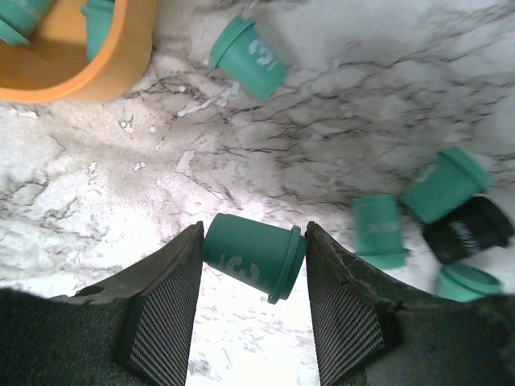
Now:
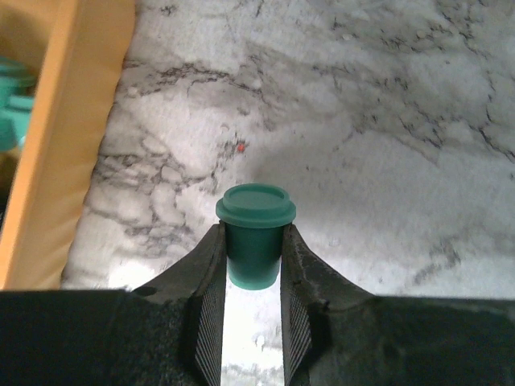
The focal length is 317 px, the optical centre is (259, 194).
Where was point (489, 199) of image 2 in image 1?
out of view
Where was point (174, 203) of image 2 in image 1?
out of view
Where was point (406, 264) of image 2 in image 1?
out of view
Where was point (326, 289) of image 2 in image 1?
on the gripper
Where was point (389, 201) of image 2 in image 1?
out of view
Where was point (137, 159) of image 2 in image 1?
out of view
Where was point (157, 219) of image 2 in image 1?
out of view
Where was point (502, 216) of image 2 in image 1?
out of view
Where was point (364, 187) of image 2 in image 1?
out of view
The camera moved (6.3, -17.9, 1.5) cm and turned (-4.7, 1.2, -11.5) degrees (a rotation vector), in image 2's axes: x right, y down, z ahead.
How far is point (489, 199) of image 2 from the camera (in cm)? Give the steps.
Match in image 1: out of view, so can't triangulate
Depth by eye ≈ 17.0 cm
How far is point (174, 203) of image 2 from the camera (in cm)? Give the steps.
Match in image 1: out of view, so can't triangulate
Depth by eye ≈ 17.6 cm
